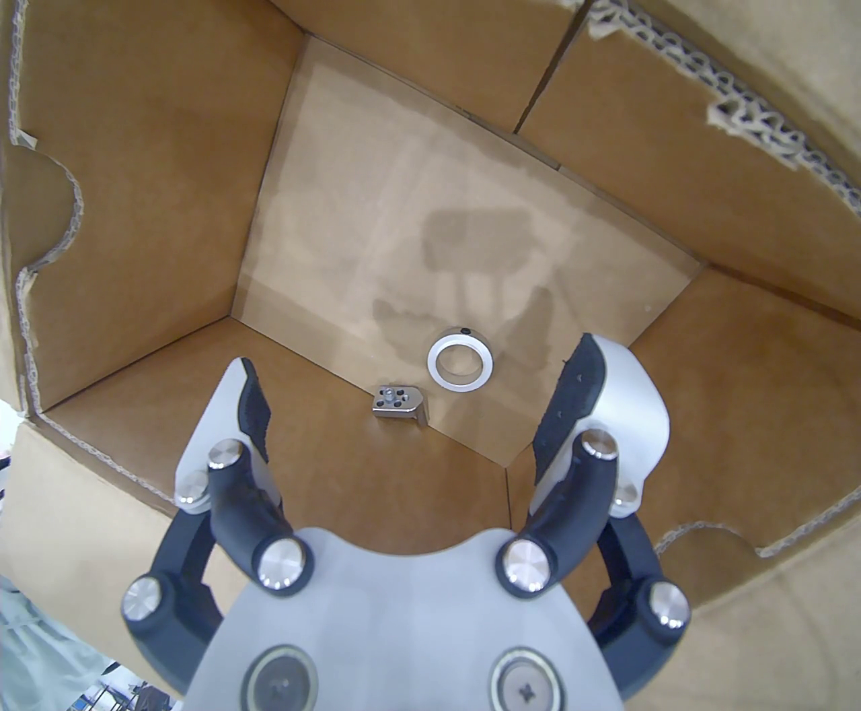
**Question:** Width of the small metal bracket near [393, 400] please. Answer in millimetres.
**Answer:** 27

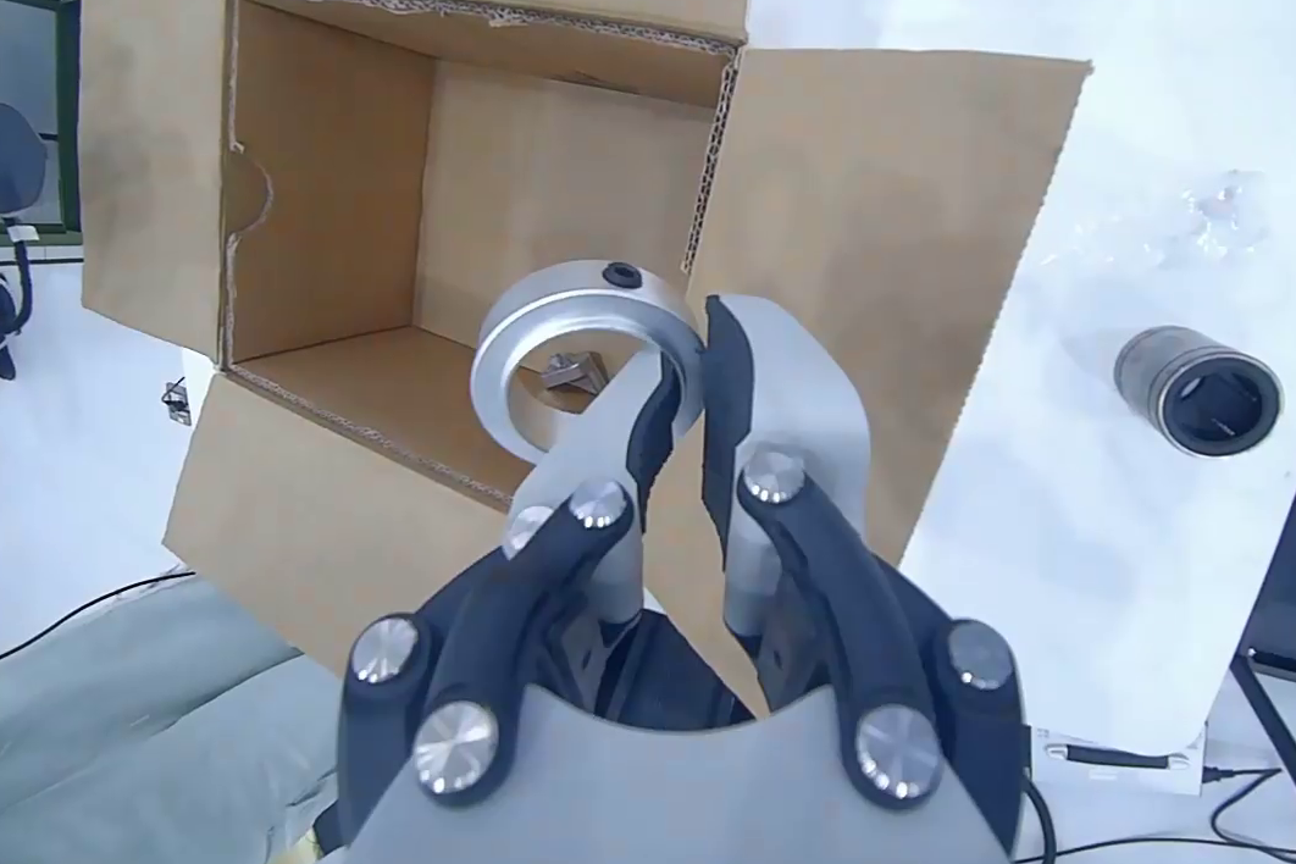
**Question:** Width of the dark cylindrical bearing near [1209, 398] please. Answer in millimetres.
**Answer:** 50

